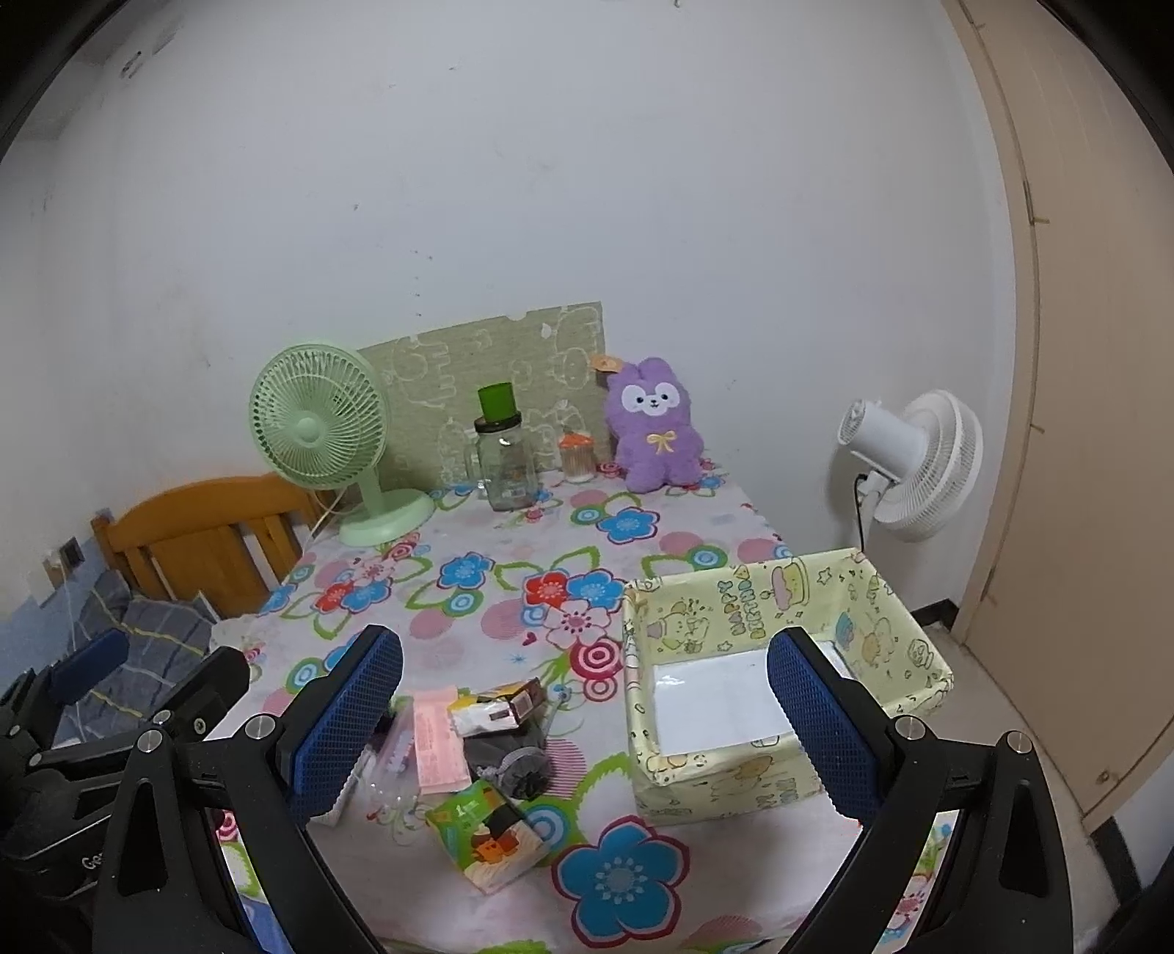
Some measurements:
the purple plush bunny width: 12.0 cm.
point-to-point distance the purple plush bunny @ (658, 452)–the pale yellow patterned box @ (833, 594): 37.8 cm.
the white fan @ (923, 455) to the green snack pack @ (486, 836) straight line: 81.5 cm.
sensor-to-green snack pack distance: 22.7 cm.
